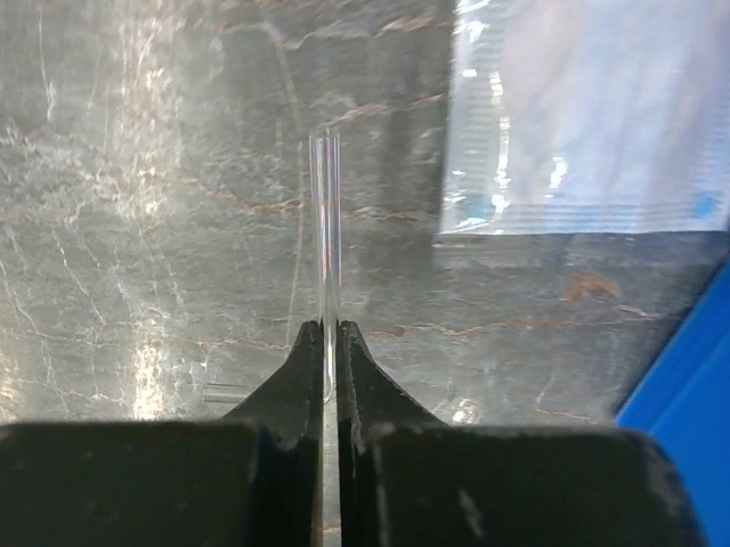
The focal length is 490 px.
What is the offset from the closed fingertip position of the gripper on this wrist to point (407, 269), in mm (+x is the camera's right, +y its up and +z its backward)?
(25, 19, -29)

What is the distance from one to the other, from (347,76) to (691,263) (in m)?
0.135

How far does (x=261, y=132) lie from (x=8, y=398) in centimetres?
17.5

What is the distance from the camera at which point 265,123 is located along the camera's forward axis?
0.152 meters

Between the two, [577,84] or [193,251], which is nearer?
[577,84]

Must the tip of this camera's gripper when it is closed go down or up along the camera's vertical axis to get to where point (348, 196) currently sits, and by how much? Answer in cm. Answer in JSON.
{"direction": "up", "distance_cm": 4.3}

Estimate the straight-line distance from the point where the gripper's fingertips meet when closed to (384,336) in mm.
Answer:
49

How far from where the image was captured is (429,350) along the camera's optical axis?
7.79 inches

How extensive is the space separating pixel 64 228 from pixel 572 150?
0.173 metres

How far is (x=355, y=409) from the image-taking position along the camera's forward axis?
81 mm

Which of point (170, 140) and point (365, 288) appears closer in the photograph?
point (170, 140)

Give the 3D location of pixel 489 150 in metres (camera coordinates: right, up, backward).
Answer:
(0.038, 0.038, -0.154)

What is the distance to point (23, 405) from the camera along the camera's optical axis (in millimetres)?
215

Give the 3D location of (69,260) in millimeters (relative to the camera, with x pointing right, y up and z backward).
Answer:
(-110, 5, -176)

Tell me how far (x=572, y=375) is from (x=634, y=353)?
0.025m

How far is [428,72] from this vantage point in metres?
0.144

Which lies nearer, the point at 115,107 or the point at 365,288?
the point at 115,107

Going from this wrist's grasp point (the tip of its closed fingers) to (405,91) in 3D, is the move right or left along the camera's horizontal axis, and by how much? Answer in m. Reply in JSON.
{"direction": "right", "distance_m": 0.022}

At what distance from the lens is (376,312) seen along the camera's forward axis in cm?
18.8

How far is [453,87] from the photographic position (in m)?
0.145

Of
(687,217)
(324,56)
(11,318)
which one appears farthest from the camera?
(11,318)

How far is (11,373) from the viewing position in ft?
0.673

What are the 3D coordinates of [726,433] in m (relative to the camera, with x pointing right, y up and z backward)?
(0.113, -0.051, -0.160)

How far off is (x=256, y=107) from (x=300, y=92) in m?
0.015

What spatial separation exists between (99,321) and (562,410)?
19.6 centimetres

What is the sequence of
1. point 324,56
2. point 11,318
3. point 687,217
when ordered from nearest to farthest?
point 324,56 < point 687,217 < point 11,318

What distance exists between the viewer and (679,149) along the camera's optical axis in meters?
0.154
